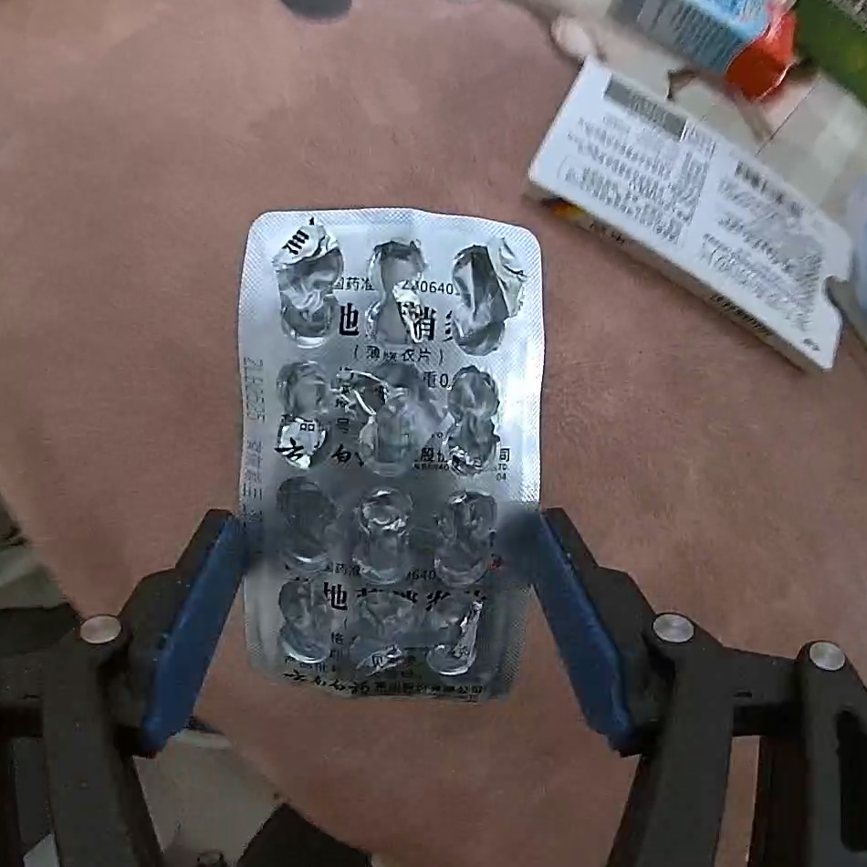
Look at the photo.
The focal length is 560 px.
### Would the test x < width / 2 evaluate to true for the pink cloth at (83,129)?
yes

### Panning which way, left or right, would bring the pink cloth at (83,129) through the centre of the view before it exits?
left

